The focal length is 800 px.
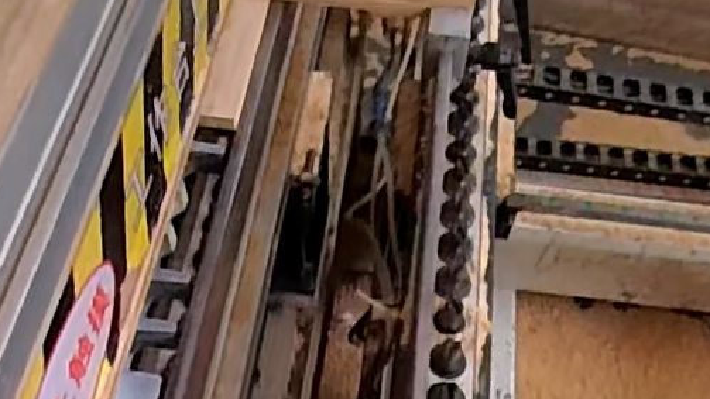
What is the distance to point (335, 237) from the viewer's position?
1084 mm

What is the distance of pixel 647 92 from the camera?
1.309 metres

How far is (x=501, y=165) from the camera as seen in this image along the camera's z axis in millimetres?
744

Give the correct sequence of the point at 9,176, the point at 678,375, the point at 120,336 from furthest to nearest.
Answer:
the point at 678,375 → the point at 120,336 → the point at 9,176

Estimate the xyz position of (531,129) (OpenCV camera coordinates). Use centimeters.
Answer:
(37.6, -15.0, 169.7)

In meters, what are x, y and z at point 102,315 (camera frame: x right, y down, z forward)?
(-0.107, 0.049, 0.347)

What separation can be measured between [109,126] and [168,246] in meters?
0.196

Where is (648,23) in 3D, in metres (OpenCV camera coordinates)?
(0.642, -0.386, 1.728)

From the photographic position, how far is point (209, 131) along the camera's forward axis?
55.0cm

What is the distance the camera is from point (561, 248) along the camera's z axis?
4.250 feet

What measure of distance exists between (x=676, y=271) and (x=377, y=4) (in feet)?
2.946

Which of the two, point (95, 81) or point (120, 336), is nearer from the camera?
point (95, 81)

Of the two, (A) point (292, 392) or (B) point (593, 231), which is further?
(B) point (593, 231)

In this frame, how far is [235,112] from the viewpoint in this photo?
1.801ft

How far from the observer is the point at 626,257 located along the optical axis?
4.160 feet

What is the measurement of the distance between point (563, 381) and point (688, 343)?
0.249m

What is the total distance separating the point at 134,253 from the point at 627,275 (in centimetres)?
109.7

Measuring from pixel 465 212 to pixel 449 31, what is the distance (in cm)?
14.6

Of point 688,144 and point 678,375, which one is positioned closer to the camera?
point 678,375

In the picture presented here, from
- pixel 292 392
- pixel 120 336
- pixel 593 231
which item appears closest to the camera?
pixel 120 336

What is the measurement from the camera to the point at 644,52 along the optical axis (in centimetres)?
177.9

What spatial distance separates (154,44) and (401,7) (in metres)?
0.271

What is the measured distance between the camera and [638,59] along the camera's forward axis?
70.68 inches
